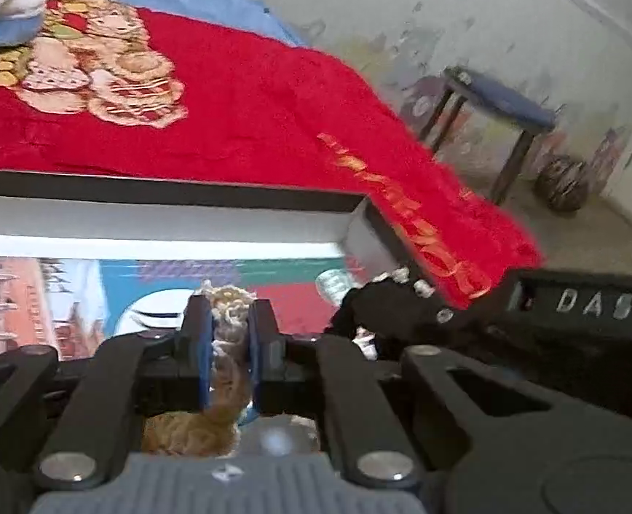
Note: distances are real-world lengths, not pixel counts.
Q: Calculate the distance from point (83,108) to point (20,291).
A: 18.7cm
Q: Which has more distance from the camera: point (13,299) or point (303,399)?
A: Point (13,299)
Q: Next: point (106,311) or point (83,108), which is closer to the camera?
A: Point (106,311)
